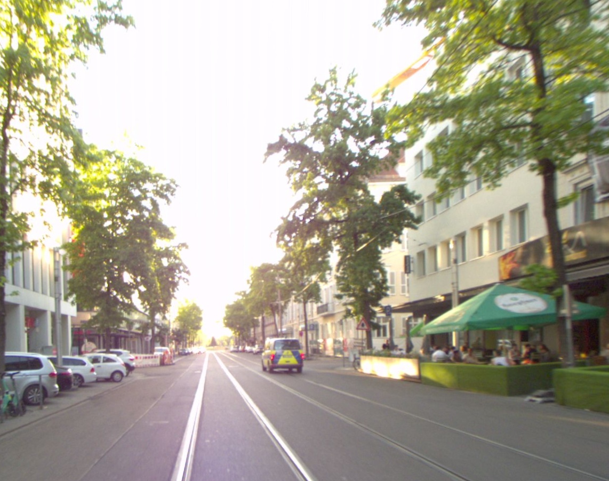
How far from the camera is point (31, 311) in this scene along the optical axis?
24293 millimetres

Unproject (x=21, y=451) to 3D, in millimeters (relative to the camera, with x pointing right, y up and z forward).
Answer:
(-4967, -3587, 7178)

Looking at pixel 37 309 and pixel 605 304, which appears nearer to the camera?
pixel 605 304

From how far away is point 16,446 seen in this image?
7.65 metres

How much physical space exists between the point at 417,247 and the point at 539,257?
50.2ft

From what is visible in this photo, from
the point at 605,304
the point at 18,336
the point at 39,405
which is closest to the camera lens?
the point at 39,405

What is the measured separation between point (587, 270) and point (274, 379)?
1244cm

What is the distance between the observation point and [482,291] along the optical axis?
2180 centimetres

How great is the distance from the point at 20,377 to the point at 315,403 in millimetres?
8726

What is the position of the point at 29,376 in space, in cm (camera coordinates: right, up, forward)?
(-827, -390, 1279)

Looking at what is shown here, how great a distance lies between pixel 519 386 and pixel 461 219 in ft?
51.1

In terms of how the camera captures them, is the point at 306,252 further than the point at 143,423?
Yes

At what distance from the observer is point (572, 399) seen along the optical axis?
12.0 meters

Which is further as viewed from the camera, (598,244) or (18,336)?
(18,336)

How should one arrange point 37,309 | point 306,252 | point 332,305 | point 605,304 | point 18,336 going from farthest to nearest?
point 332,305 → point 306,252 → point 37,309 → point 18,336 → point 605,304

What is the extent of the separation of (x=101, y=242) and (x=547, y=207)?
19431 mm

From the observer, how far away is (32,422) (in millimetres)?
10400

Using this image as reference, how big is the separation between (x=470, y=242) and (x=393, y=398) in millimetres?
14791

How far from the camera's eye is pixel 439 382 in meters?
18.1

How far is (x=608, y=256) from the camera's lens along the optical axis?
52.3ft

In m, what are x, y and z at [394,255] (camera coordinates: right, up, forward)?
(7.43, -1.71, 47.38)

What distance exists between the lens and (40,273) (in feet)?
78.1

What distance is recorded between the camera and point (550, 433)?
9.16 meters
